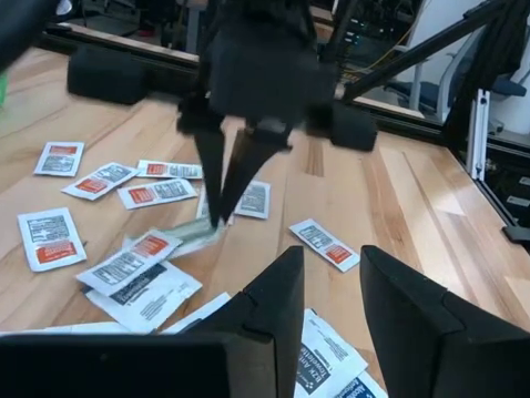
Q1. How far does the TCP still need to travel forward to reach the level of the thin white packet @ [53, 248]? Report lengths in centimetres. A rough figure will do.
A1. 12cm.

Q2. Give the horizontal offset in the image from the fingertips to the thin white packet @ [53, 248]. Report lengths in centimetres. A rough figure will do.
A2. Left 18cm.

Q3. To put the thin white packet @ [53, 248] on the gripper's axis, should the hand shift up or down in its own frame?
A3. Down.

